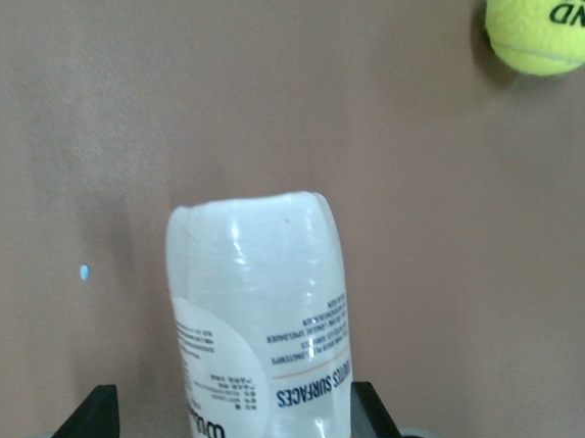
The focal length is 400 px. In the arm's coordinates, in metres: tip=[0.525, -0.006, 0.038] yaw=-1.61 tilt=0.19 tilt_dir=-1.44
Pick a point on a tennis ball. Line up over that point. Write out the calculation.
Tennis ball: pixel (536, 35)
Spot straight below the gripper: (234, 390)
Error right in the image: about 0.149 m
Error up in the image: about 0.157 m
Image right, in the arm's axes = (cos(yaw), sin(yaw)) = (cos(-1.61), sin(-1.61)) = (-0.039, -0.999)
Image up, in the arm's axes = (-sin(yaw), cos(yaw)) = (0.999, -0.039)
Move = error right * image right + error up * image up = 0.149 * (-0.039, -0.999) + 0.157 * (0.999, -0.039) = (0.151, -0.155) m
Target = tip + move = (0.525, -0.006) + (0.151, -0.155) = (0.676, -0.161) m
Distance to move = sqrt(0.151^2 + (-0.155)^2) = 0.216 m
Lined up before moving (within 0.02 m)? 0.216 >= 0.02, so no
